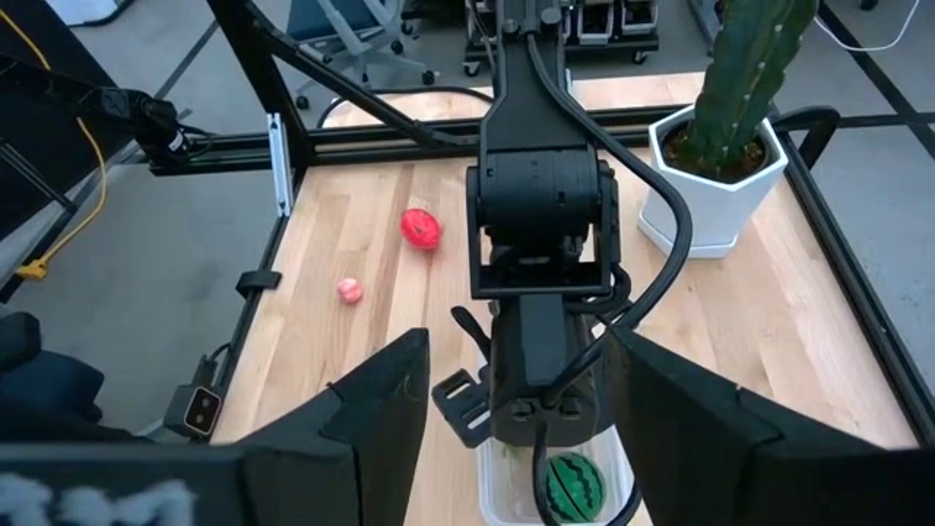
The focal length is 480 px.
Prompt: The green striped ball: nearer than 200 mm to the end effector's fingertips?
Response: No

